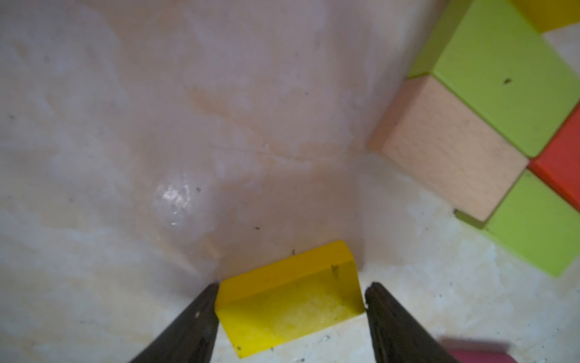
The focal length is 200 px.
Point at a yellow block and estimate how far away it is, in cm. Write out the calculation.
Position in the image: (299, 295)
Edge pixels: (221, 323), (357, 275)
Apparent span = sqrt((357 - 221)^2 + (323 - 275)^2) = 144 px
Real span: about 6.0 cm
Depth = focal length * real span / apparent span = 200 * 6.0 / 144 = 8.3 cm
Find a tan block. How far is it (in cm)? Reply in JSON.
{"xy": [432, 135], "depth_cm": 7.5}
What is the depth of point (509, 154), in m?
0.081
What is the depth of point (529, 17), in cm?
6.9
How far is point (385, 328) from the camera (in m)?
0.077
